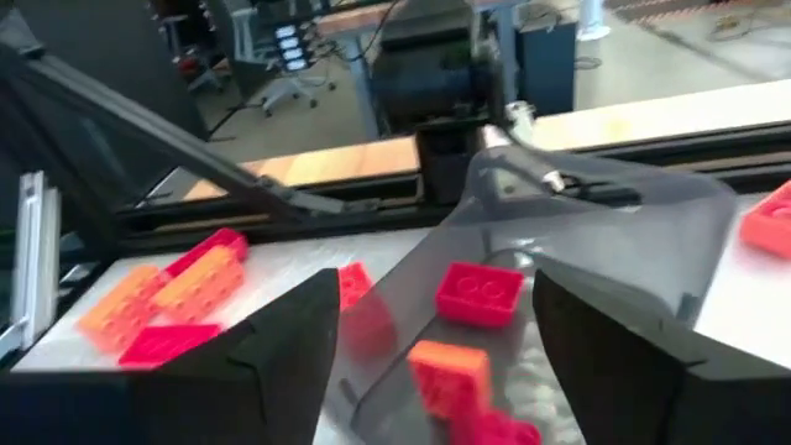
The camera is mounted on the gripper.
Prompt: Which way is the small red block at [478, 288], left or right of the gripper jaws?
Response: right

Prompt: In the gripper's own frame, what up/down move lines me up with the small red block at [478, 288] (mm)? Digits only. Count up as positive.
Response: -69

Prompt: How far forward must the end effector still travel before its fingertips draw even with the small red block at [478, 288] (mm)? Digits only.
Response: 119

